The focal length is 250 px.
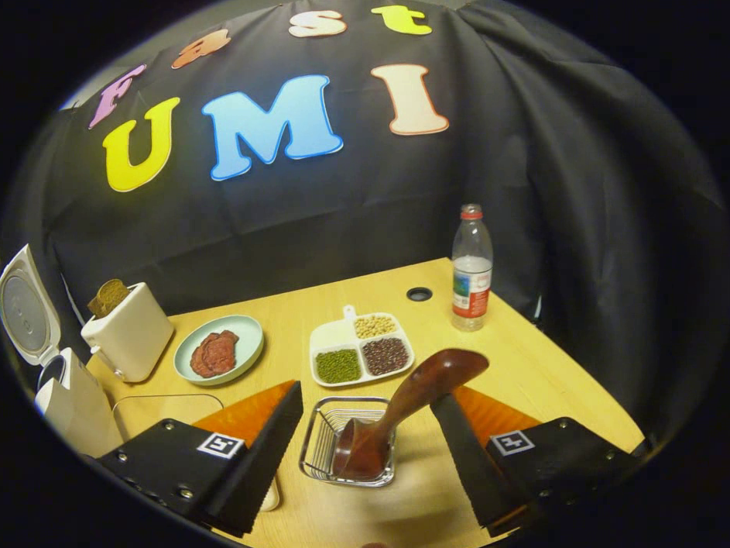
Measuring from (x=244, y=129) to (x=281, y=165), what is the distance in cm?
15.7

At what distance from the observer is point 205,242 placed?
0.557 metres

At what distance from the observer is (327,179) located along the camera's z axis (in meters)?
0.560

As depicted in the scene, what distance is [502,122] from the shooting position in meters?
0.474

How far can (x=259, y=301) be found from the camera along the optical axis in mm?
581

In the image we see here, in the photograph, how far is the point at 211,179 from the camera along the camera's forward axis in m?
0.495

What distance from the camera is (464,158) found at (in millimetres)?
582

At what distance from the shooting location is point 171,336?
46.0 centimetres

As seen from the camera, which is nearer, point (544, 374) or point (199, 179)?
point (544, 374)

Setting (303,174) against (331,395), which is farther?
(303,174)

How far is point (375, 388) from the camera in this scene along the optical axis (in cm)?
30.2

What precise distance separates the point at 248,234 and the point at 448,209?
0.539 meters

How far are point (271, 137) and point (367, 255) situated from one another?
432 mm

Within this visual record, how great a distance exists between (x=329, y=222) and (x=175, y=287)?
0.516 m

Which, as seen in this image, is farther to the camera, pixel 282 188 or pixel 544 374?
pixel 282 188

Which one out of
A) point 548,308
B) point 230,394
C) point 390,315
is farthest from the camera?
point 548,308

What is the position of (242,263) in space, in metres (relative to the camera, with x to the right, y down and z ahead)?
(-0.325, -0.034, 0.603)

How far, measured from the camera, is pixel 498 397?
0.245 m

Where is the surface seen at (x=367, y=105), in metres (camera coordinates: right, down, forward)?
(0.007, -0.486, 0.491)

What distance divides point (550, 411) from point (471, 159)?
0.670m

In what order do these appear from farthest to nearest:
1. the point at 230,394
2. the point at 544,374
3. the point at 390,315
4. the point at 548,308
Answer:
the point at 548,308
the point at 390,315
the point at 230,394
the point at 544,374

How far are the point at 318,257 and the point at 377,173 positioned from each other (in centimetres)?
28.9

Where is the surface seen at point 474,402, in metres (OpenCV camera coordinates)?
(0.056, 0.074, 0.102)
